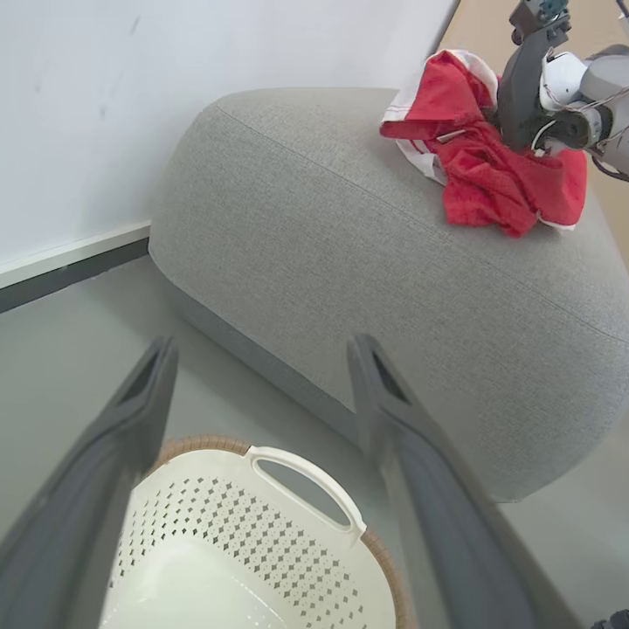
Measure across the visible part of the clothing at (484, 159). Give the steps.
Real size ≈ 20.9 cm
Edge pixels: (406, 86), (558, 227)
Size in the image = sqrt((558 - 406)^2 + (227 - 86)^2) = 207 px
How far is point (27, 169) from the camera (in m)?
0.462
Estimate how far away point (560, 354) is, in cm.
37.3
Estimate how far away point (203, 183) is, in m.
0.457
